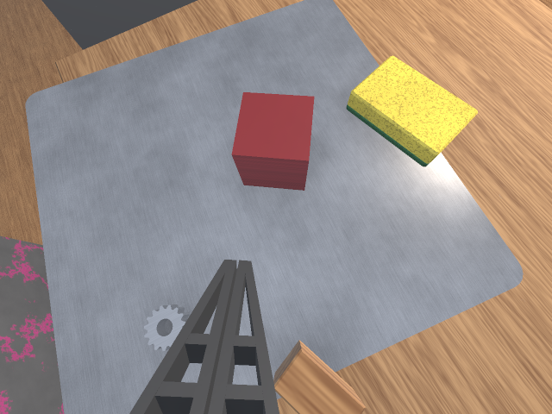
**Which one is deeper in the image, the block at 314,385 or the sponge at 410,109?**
the sponge

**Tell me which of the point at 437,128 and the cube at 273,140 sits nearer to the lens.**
the cube at 273,140

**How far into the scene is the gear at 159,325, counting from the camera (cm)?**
22.3 cm

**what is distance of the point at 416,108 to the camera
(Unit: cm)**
26.0 cm

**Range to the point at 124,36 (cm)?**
34.5 cm

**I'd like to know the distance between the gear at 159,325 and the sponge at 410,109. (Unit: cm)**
29.8 cm

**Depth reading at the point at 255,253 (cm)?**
24.9 cm

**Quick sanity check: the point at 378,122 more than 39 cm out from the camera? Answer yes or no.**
no

